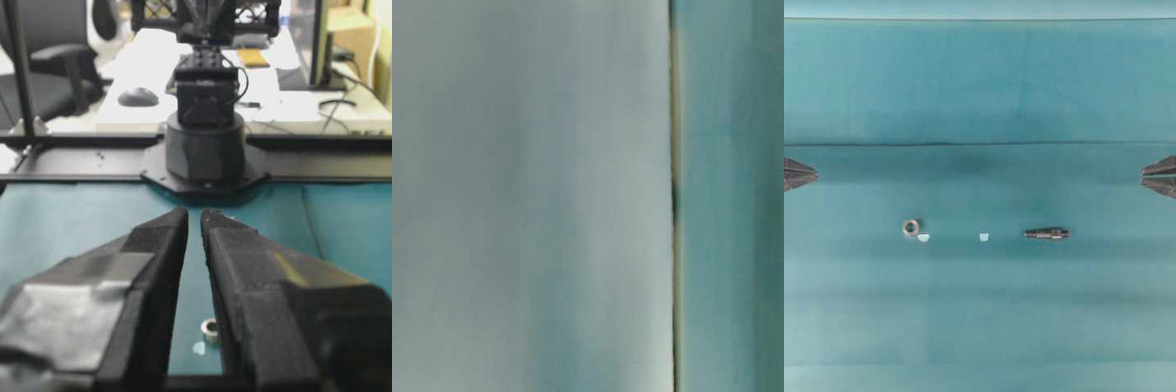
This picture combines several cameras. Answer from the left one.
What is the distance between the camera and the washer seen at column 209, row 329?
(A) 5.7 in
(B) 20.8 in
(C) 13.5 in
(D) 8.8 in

B

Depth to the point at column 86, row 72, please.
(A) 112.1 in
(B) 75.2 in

B

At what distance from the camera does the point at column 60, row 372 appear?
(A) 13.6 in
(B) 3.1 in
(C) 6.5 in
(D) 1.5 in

B

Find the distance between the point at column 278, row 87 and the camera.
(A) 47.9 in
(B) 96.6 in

A

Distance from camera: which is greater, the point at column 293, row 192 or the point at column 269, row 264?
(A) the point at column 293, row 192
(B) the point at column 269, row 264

A

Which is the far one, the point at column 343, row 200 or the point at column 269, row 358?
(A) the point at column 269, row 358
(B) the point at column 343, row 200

B

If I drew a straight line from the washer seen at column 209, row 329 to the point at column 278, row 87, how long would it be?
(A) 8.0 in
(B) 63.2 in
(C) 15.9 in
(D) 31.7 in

D

